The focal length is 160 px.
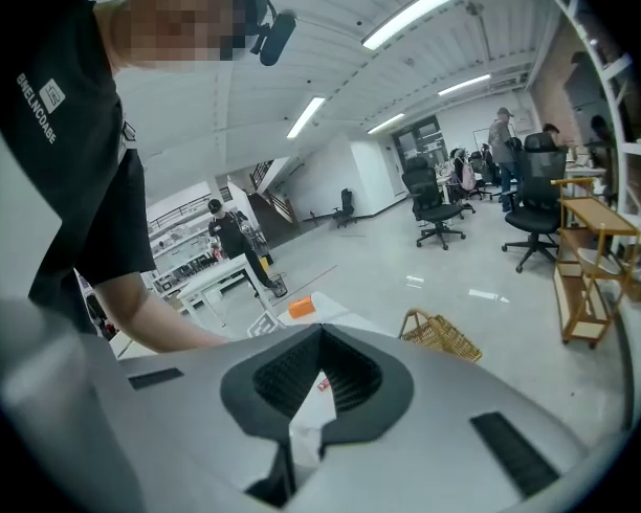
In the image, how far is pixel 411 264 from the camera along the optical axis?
1.700 metres

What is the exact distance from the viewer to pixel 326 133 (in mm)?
3648

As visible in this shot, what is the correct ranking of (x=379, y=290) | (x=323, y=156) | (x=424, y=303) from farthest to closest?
(x=323, y=156)
(x=379, y=290)
(x=424, y=303)

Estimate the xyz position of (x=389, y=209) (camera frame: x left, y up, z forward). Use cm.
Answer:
(-219.7, 148.2, 463.0)

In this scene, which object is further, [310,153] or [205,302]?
[310,153]

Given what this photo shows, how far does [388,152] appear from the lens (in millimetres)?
4565

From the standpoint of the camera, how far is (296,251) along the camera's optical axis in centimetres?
397.1

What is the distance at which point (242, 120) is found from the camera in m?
1.979

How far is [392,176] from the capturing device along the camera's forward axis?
15.698 ft

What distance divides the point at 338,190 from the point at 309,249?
7.894 feet

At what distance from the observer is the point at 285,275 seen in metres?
2.764

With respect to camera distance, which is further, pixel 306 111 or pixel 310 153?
pixel 310 153

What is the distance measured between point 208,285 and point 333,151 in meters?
4.715

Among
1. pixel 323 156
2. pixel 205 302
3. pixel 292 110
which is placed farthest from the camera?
pixel 323 156

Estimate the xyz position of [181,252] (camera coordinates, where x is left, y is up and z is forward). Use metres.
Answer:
(2.808, 0.038, 2.589)

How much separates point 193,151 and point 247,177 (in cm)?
304.0

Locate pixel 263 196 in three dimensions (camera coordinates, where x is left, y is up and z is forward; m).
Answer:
(1.934, 2.012, 4.898)

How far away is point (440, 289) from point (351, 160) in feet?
13.595

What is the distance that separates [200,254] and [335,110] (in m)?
4.219

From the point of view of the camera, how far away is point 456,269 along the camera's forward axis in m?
1.273

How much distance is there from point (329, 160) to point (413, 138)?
2.960 meters

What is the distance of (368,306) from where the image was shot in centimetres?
141.0
